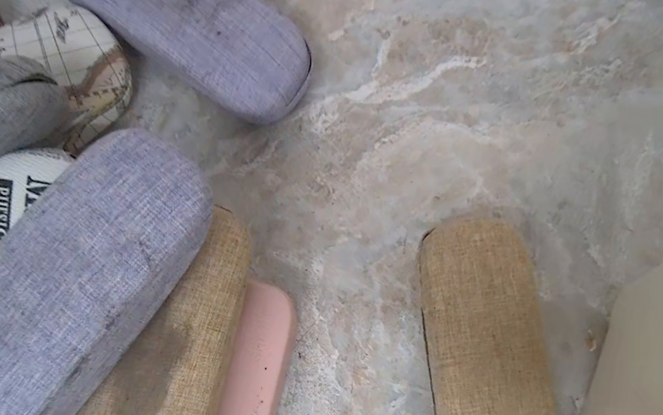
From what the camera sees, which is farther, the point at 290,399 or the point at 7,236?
the point at 290,399

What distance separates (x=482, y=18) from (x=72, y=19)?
254mm

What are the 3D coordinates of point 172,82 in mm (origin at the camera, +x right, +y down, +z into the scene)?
(-99, -68, 354)

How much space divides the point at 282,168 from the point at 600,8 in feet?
0.81

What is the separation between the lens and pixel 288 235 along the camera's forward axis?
1.042 feet

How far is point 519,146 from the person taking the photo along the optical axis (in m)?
0.34

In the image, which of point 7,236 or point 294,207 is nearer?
point 7,236

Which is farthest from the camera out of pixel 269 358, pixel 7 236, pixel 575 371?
pixel 575 371

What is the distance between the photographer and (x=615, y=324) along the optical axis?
28.4 cm

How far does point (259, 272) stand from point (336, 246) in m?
0.05

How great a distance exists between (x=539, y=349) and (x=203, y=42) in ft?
0.81

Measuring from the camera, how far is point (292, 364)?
288mm

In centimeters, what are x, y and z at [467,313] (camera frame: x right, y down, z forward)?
(7.3, 5.4, 26.3)

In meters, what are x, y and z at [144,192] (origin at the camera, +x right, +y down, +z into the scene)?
(-0.076, -0.003, 0.219)

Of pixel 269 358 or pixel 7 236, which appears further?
pixel 269 358

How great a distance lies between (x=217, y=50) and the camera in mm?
319

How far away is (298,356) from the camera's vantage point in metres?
0.29

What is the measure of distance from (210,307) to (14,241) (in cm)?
8.0

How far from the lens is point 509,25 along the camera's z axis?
0.37m

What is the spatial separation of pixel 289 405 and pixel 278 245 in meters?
0.09

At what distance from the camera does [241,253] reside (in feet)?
0.81

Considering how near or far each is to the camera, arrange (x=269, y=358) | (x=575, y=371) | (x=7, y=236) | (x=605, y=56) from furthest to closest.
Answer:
(x=605, y=56), (x=575, y=371), (x=269, y=358), (x=7, y=236)

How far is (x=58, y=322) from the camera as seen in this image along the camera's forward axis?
0.20 metres
